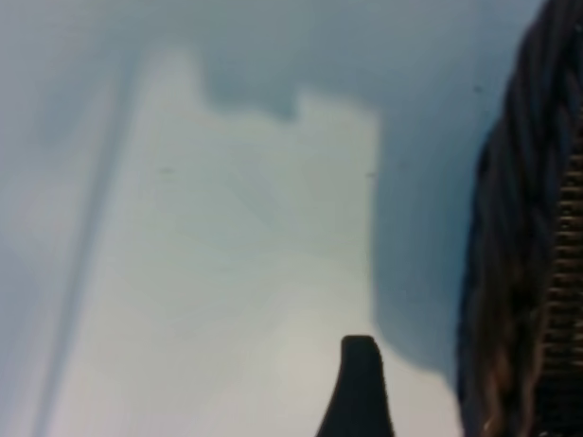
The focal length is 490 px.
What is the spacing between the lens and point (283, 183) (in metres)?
0.185

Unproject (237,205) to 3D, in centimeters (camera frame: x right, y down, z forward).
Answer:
(-2.1, -0.5, 18.7)

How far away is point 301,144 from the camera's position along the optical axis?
18.1 cm

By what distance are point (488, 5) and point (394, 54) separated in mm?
36

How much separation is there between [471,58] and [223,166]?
0.097m

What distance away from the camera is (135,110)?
178mm

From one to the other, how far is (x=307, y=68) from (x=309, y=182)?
4.1 cm

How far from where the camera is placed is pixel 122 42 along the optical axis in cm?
17.3

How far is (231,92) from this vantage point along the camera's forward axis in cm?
17.7

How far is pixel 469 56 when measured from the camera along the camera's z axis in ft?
0.567

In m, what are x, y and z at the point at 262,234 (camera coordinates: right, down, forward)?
(-0.011, 0.006, 0.189)

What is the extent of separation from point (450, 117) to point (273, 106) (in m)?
0.065

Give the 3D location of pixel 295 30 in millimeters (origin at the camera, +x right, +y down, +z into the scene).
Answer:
(1, -65, 168)

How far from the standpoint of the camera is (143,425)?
20.7 centimetres

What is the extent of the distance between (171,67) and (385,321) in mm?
127

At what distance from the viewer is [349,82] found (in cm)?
17.4

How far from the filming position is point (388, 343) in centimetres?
19.9
